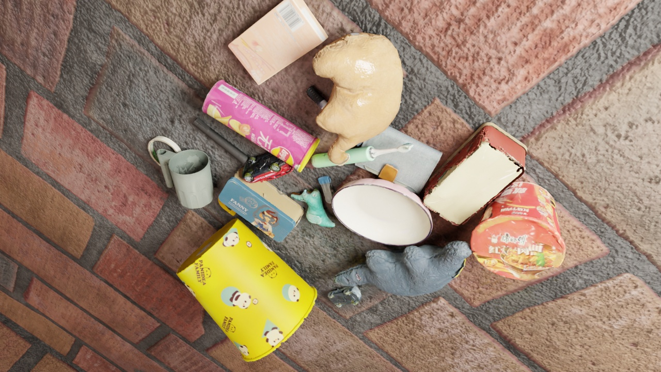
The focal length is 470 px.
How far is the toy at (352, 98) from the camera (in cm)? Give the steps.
Edge pixels: (342, 36), (342, 165)
Real size ≈ 20.0 cm
Size in pixels = 165 - 36 = 129 px
Distance from the camera = focal length · real size / size in pixels = 470 · 20.0 / 129 = 72.9 cm
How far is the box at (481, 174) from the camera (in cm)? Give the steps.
Edge pixels: (515, 138), (439, 215)
Real size ≈ 17.6 cm
Size in pixels = √((515 - 439)² + (215 - 138)²) = 108 px
Distance from the camera = focal length · real size / size in pixels = 470 · 17.6 / 108 = 76.6 cm
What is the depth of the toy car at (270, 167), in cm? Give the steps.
Edge pixels: (244, 179), (291, 165)
Real size ≈ 9.6 cm
Size in pixels = √((291 - 244)² + (179 - 165)²) = 49 px
Distance from the camera = focal length · real size / size in pixels = 470 · 9.6 / 49 = 92.1 cm
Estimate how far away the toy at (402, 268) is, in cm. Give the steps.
Edge pixels: (334, 278), (464, 265)
Real size ≈ 25.7 cm
Size in pixels = √((464 - 334)² + (278 - 265)²) = 131 px
Distance from the camera = focal length · real size / size in pixels = 470 · 25.7 / 131 = 92.2 cm
